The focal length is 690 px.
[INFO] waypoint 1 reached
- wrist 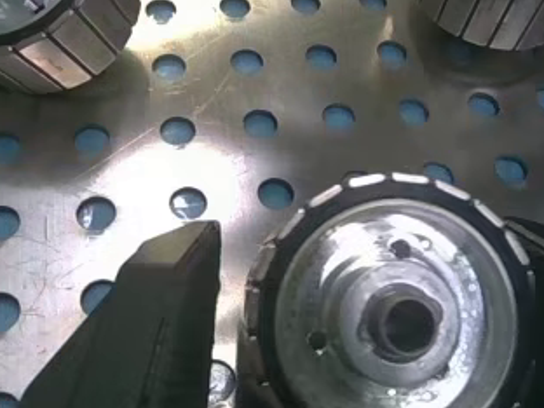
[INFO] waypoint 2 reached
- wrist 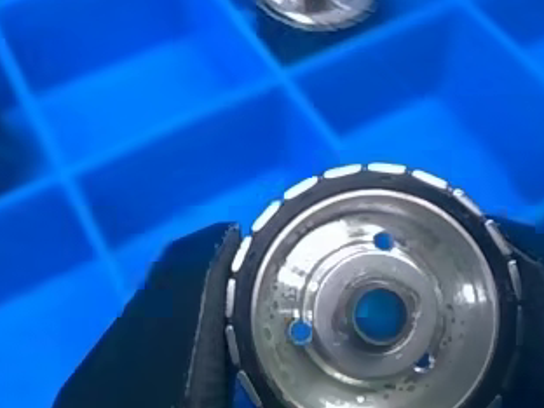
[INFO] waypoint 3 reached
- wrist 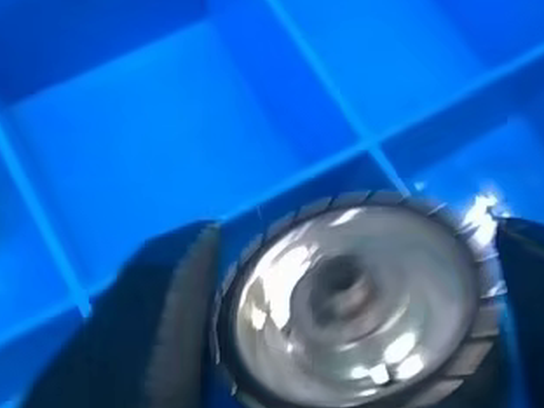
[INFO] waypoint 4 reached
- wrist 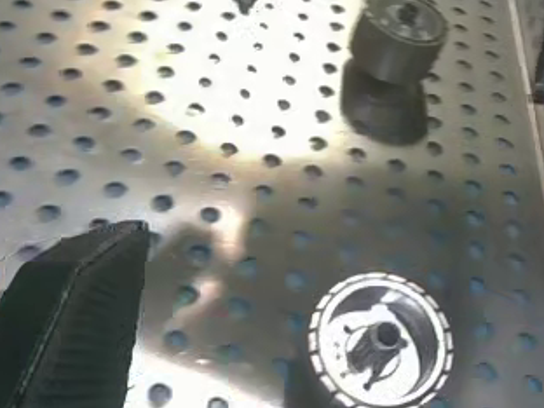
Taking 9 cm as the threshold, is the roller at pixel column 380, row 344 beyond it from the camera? Yes.
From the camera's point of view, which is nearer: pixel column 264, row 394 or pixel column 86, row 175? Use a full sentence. In the depth comparison of pixel column 264, row 394 and pixel column 86, row 175, the closer one is pixel column 264, row 394.
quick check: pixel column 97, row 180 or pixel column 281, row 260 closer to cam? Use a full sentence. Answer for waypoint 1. Pixel column 97, row 180 and pixel column 281, row 260 differ in depth, and the closer of them is pixel column 281, row 260.
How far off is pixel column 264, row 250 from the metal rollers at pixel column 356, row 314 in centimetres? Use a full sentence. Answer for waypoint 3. The distance from the metal rollers at pixel column 356, row 314 to pixel column 264, row 250 is 1.7 cm.
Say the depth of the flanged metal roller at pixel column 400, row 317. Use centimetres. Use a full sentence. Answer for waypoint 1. The camera's distance to the flanged metal roller at pixel column 400, row 317 comes out to 9.2 cm.
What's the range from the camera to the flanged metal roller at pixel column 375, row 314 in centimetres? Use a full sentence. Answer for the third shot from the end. The camera is separated from the flanged metal roller at pixel column 375, row 314 by 8.2 cm.
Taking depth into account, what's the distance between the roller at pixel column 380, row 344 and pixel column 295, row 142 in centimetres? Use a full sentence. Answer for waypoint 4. The vector from the roller at pixel column 380, row 344 to pixel column 295, row 142 has a length of 9.6 cm.
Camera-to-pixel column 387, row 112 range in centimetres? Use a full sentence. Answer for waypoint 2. The depth of pixel column 387, row 112 is 18.4 cm.
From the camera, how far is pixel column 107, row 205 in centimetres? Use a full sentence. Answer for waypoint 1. Relative to the camera, pixel column 107, row 205 sits at a depth of 11.9 cm.
